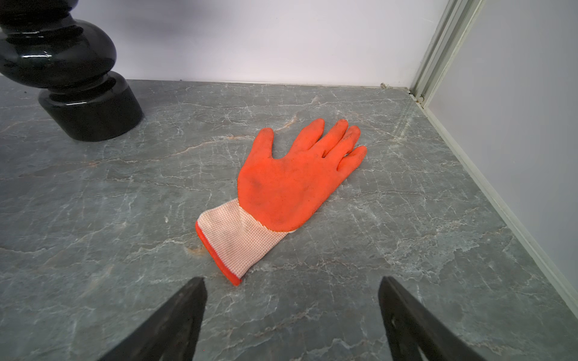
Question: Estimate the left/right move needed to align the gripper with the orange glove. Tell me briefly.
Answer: Around 6mm left.

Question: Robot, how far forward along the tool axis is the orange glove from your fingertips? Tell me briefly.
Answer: Looks like 120mm.

